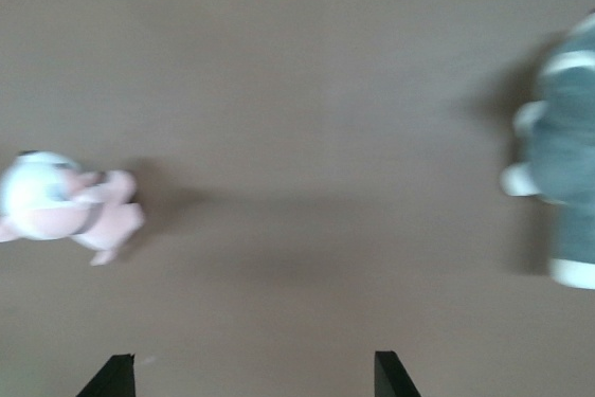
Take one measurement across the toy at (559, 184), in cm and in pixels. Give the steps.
Real span ≈ 23.5 cm
Opposite edges: (559, 46), (559, 282)
Span in the image = 282 − 46 = 236 px
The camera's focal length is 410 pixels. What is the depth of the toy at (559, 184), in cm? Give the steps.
Depth = focal length × real span ÷ span in the image = 410 × 23.5 ÷ 236 = 40.8 cm
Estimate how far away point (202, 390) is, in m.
0.672
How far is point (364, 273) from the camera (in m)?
0.572
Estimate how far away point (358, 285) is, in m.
0.577
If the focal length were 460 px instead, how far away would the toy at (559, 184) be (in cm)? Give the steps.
Depth = focal length × real span ÷ span in the image = 460 × 23.5 ÷ 236 = 45.8 cm
